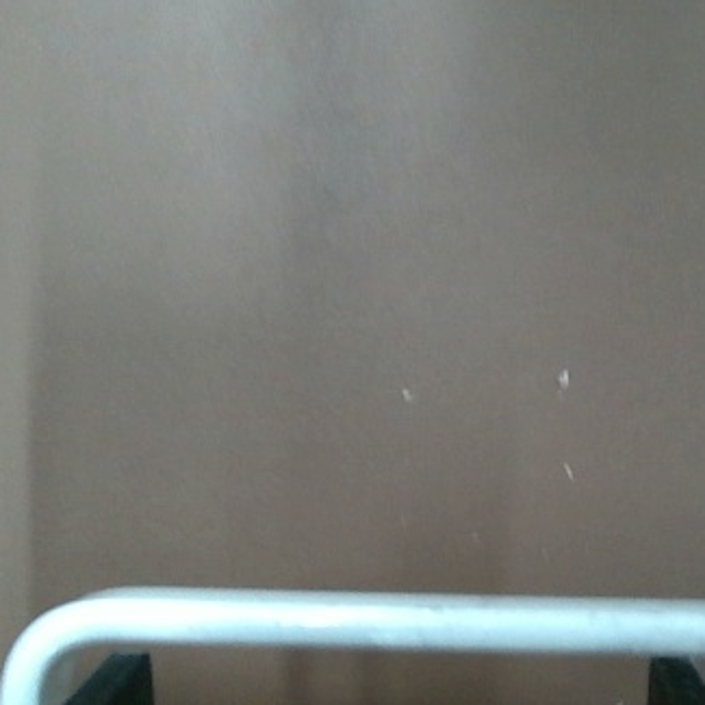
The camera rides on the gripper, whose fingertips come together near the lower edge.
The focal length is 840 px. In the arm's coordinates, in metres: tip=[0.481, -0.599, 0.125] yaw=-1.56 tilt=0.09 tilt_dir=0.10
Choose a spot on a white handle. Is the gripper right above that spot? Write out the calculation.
White handle: at (122, 614)
Going straight down, the gripper lands at: (428, 560)
Error right in the picture ≈ -0.049 m
Error up in the picture ≈ 0.022 m, after correcting for the viewing angle (in raw pixels, the point is below the landing spot)
Picture right, in the arm's axes = (cos(yaw), sin(yaw)) = (cos(-1.56), sin(-1.56)) = (0.011, -1.000)
Picture up, in the arm's axes = (-sin(yaw), cos(yaw)) = (1.000, 0.011)
Move = error right · picture right + error up · picture up = -0.049 · (0.011, -1.000) + 0.022 · (1.000, 0.011) = (0.021, 0.049) m
New position = tip + move = (0.481, -0.599) + (0.021, 0.049) = (0.502, -0.550) m
Length of the move = √(0.021² + 0.049²) = 0.053 m
Lined up (within 0.02 m)? 0.053 ≥ 0.02, so no
